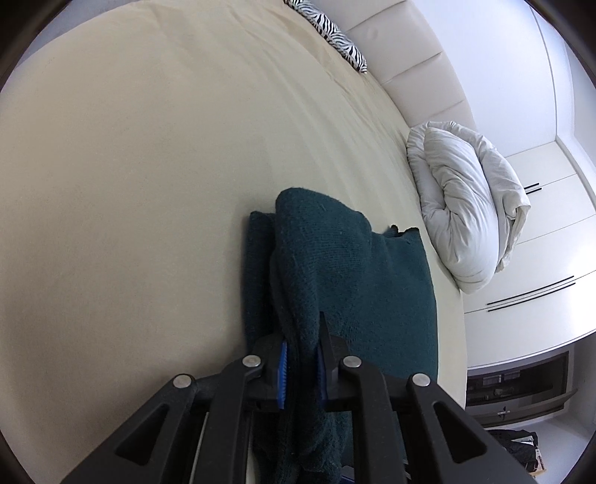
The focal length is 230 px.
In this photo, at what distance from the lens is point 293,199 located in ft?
0.430

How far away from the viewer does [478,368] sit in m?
1.379

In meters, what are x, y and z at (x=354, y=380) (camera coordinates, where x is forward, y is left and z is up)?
(0.070, -0.020, -0.043)

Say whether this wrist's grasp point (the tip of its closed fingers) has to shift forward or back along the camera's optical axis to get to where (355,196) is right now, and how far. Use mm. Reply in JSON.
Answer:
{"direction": "forward", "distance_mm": 141}

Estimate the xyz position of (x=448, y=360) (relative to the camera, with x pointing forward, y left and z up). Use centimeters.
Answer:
(51.8, -44.2, -30.4)

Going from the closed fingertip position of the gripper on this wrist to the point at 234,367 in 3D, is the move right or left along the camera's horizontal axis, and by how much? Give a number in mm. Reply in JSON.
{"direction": "left", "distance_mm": 23}

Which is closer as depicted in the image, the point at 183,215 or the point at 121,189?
the point at 121,189

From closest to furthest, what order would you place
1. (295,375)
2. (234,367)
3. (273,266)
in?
(234,367) < (295,375) < (273,266)

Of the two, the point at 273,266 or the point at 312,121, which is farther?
the point at 312,121

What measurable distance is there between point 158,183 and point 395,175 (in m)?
0.545

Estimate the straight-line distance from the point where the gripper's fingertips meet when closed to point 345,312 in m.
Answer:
0.033

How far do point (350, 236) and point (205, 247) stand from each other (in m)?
0.096

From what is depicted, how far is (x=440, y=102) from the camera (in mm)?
1175

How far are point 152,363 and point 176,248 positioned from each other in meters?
0.055

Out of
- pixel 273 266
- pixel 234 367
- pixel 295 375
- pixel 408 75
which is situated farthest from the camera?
pixel 408 75

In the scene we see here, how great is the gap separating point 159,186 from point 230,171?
0.051 m

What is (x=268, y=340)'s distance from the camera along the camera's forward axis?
0.096 m

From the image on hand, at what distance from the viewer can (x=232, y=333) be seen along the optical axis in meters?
0.109

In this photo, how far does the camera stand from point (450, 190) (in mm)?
602

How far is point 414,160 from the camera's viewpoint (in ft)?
2.627

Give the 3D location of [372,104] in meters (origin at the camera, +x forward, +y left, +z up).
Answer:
(0.717, -0.291, 0.602)

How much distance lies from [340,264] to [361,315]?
0.041m

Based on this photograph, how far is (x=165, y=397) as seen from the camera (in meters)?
0.056

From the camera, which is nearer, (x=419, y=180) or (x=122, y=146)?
(x=122, y=146)

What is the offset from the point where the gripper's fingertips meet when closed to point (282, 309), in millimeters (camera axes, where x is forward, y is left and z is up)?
(-23, 7, 10)

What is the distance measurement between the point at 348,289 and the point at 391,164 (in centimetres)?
49.1

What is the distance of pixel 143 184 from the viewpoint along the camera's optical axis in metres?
0.091
